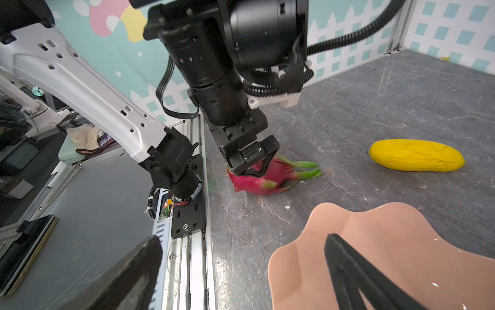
Sideways direction for the dragon fruit near (281, 171) to reach alignment with the gripper, in image terms: left.
Compared with the yellow fruit near (399, 154), the jaws are further to the left in the image.
